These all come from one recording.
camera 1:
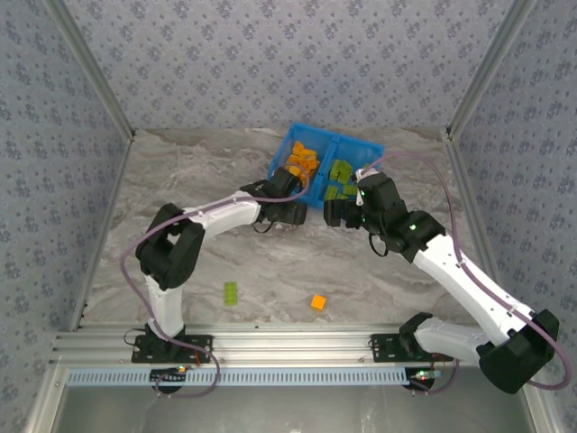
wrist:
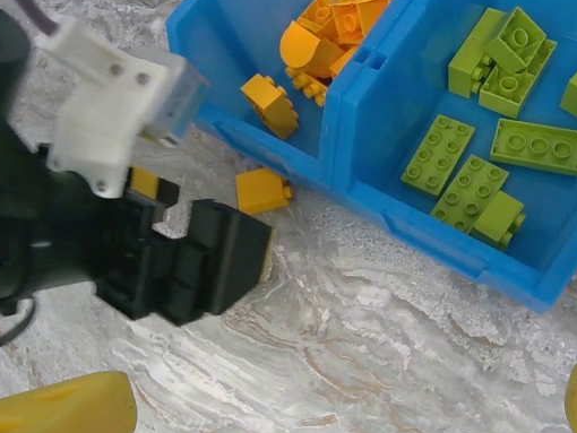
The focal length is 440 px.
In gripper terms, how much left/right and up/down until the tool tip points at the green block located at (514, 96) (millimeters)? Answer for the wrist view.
You'd go 128 millimetres right and 15 millimetres up.

